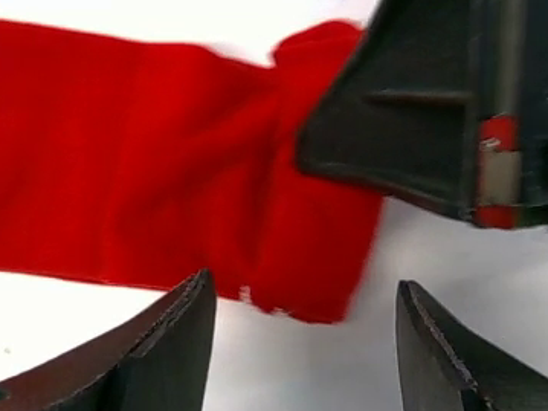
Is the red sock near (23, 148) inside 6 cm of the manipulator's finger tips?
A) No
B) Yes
A) No
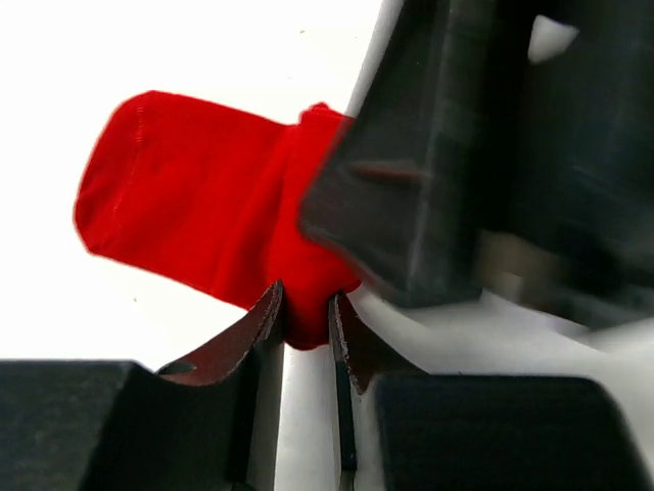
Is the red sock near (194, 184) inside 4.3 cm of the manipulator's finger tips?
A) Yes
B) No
B) No
